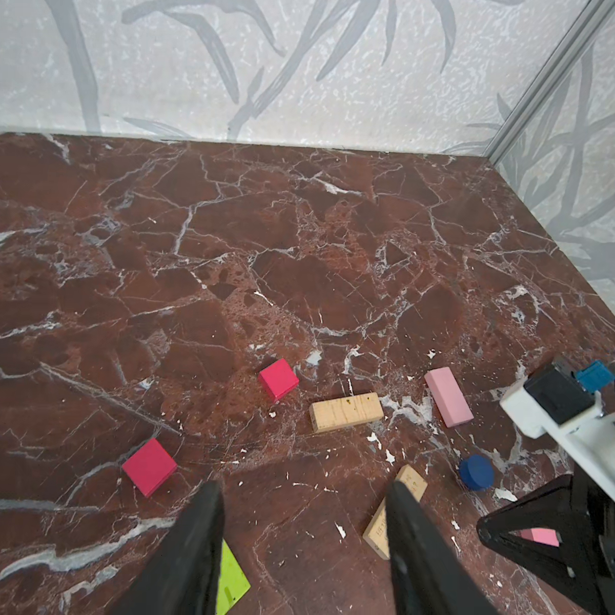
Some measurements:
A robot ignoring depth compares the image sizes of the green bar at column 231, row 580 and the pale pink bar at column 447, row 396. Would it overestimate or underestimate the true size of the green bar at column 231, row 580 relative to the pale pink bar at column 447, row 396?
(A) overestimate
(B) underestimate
A
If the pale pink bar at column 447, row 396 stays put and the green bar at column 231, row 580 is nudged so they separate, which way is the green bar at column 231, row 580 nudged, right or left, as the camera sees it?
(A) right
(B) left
B
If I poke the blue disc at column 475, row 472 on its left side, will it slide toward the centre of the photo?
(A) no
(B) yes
A
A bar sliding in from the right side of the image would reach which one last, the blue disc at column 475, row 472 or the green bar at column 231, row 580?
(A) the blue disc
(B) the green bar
B
